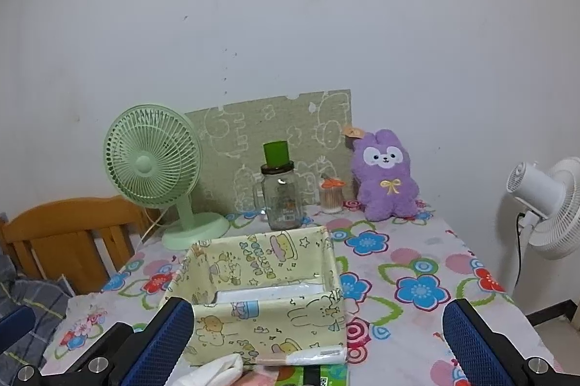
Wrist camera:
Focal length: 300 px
(1) Scanning sideways across the image, starting from which edge, left or right, would the purple plush rabbit at 381,161 turn up sooner?
Solution: Right
(2) Mirror the photo across its vertical centre line. From the purple plush rabbit at 381,161, which way is the white floor fan at 562,201 now, right or left?
Solution: Left
